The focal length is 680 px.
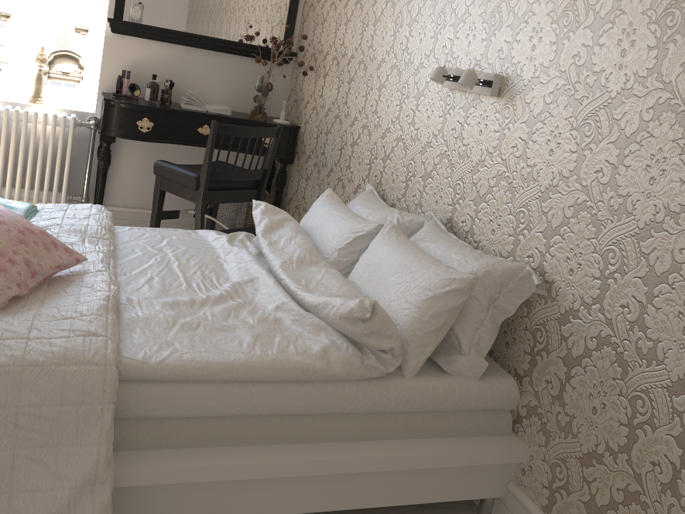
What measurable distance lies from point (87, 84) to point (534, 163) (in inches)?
119

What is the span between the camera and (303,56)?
399cm

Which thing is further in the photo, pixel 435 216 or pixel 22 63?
pixel 22 63

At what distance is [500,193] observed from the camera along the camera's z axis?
6.95 ft

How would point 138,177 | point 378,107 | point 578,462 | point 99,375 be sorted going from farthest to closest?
point 138,177 → point 378,107 → point 578,462 → point 99,375

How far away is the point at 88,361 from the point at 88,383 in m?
0.05

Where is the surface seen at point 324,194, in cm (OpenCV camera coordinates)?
(-7, -26, 279)

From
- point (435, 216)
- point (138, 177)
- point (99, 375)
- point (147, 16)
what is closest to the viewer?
point (99, 375)

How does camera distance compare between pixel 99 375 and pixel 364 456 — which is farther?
pixel 364 456

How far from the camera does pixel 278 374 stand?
1.69m

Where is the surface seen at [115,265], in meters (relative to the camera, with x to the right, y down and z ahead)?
(-0.70, 0.03, 2.13)

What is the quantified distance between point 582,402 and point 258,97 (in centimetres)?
271

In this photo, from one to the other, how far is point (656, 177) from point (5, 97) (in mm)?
3573

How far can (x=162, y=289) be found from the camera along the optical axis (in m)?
2.00

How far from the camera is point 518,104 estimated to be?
2.05 metres

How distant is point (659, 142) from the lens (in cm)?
156

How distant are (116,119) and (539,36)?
2.38m

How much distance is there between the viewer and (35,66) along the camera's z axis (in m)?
3.90

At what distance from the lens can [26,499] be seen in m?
1.41

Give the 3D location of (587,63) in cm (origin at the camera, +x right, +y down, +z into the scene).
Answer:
(66, -52, 178)

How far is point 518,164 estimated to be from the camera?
2.04m

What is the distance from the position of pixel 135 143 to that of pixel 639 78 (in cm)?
308

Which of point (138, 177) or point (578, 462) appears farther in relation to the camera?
point (138, 177)
